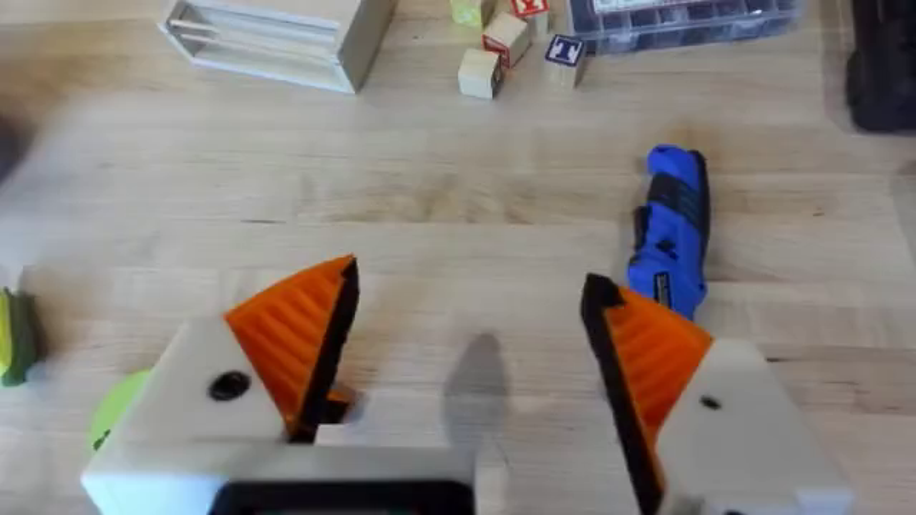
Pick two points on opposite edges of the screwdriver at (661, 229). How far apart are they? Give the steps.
Physical size: about 5.2 cm
Edges: (634, 225), (707, 236)
Apparent size = sqrt((707 - 634)^2 + (236 - 225)^2) = 74 px
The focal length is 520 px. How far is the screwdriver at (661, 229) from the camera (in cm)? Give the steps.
Depth = focal length * physical size / apparent size = 520 * 5.2 / 74 = 36.5 cm
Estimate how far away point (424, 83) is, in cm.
48.8
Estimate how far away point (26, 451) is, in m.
0.416
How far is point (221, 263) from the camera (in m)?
0.451
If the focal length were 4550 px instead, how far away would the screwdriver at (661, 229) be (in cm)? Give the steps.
Depth = focal length * physical size / apparent size = 4550 * 5.2 / 74 = 319.7 cm
